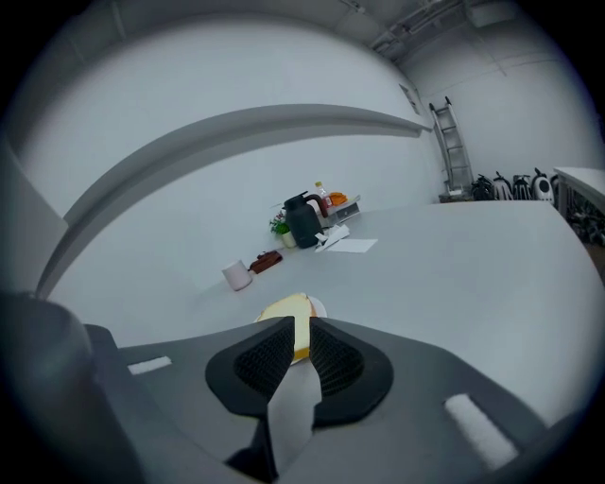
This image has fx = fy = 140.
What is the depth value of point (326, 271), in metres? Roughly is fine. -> 0.36 m
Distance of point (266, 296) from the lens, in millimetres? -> 365 mm
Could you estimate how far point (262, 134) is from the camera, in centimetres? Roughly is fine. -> 69 cm
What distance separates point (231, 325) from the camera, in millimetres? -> 292 mm
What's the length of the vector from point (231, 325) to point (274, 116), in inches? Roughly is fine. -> 39 in
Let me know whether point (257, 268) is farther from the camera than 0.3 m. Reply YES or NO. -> YES
